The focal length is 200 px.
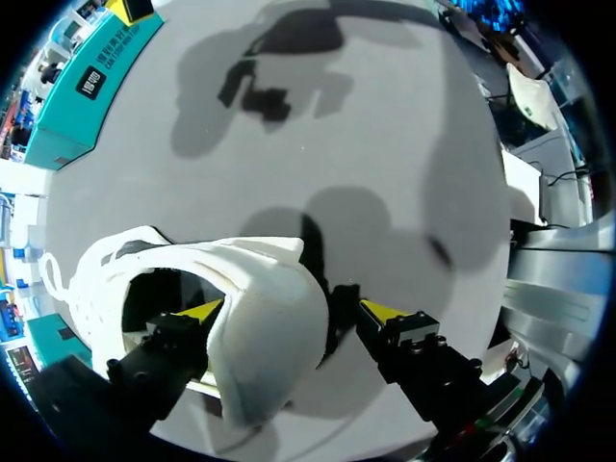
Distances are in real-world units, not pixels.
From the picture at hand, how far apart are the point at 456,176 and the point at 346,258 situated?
141mm

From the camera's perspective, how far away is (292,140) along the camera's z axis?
167mm

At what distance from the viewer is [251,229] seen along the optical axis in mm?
167

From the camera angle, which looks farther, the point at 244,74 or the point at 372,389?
the point at 244,74

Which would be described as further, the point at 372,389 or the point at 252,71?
the point at 252,71

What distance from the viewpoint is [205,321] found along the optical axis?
0.081 metres

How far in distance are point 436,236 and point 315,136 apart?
14.1 cm

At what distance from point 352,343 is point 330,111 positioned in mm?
212

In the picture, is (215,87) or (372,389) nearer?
(372,389)

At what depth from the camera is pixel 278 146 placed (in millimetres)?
168

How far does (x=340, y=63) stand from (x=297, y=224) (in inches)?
7.31

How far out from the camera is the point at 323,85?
16.7 cm

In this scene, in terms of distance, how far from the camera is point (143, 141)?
0.181 metres

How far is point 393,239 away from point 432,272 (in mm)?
53

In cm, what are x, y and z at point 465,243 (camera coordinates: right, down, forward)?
(16.3, 1.4, 15.1)

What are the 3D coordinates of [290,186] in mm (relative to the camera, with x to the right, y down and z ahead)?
(-8, -35, 166)

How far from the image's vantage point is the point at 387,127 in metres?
0.161

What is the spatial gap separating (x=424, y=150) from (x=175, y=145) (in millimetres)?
253

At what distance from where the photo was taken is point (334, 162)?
6.45 inches

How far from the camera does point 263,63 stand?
0.566ft

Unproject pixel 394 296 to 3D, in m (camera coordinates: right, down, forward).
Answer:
(0.082, 0.059, 0.156)
